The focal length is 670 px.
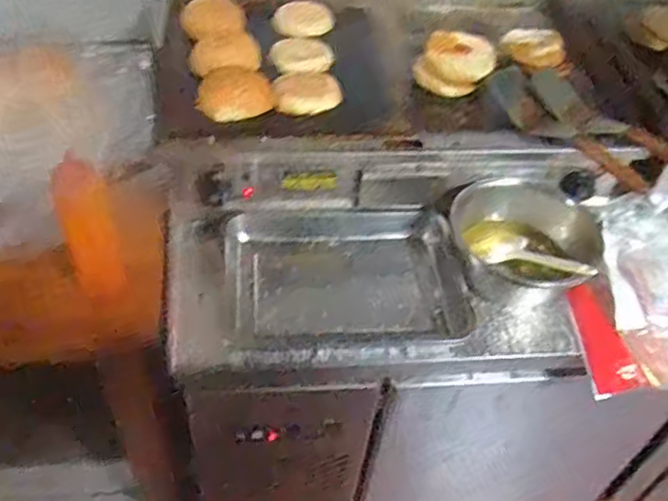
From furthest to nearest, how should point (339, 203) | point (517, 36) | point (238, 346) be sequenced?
point (517, 36), point (339, 203), point (238, 346)

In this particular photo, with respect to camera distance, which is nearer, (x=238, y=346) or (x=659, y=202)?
(x=238, y=346)

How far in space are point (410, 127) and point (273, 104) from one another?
8.31 inches

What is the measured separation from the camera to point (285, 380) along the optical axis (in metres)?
0.942

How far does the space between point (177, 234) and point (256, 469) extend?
0.440 metres

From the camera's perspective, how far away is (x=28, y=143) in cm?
110.7

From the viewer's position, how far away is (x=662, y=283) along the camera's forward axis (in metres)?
1.013

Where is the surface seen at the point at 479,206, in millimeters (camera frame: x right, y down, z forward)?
(221, -66, 1029)

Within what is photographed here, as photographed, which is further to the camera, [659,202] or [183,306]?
[659,202]

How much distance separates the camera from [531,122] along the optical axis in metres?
1.025

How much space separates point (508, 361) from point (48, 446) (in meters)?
1.205

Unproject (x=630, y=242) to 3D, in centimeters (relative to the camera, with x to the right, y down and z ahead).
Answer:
(44.3, -1.2, 101.9)

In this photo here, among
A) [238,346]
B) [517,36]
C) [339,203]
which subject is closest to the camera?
[238,346]

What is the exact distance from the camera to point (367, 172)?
0.999m

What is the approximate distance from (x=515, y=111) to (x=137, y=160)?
635 mm

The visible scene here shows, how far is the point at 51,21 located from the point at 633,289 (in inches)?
47.12

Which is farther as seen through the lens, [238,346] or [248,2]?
[248,2]

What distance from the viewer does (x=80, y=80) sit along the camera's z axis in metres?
1.246

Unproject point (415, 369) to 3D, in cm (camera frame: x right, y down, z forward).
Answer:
(11.3, 16.5, 93.7)

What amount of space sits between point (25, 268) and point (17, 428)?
2.466 ft

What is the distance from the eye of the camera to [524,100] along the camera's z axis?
3.412 feet

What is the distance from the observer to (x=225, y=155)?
3.220 feet

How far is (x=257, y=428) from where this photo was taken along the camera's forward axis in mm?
1124
